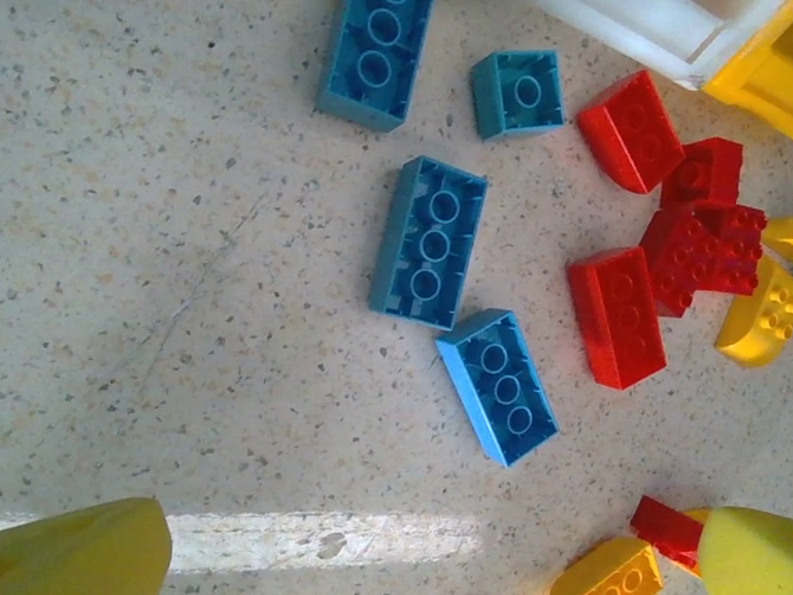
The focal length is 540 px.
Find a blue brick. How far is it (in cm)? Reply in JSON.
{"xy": [488, 360], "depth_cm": 24.0}
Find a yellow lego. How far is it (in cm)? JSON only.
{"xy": [599, 591], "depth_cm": 27.6}
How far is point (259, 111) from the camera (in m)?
0.206
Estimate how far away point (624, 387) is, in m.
0.262
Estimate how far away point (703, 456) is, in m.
0.326
